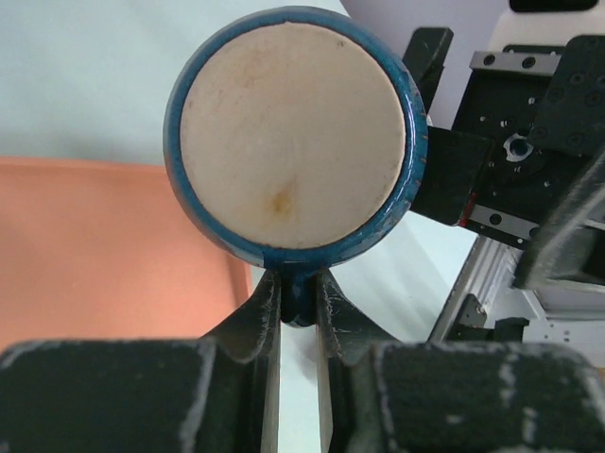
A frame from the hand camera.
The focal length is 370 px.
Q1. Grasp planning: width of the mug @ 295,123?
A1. 3.0 in

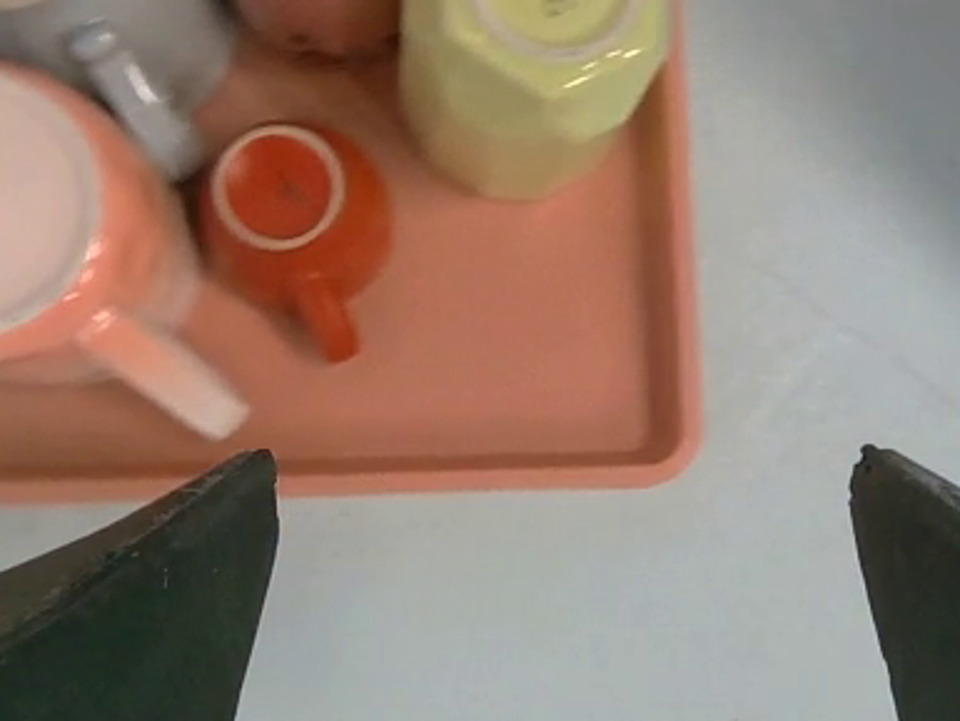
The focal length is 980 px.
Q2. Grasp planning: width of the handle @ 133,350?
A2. 0.7 in

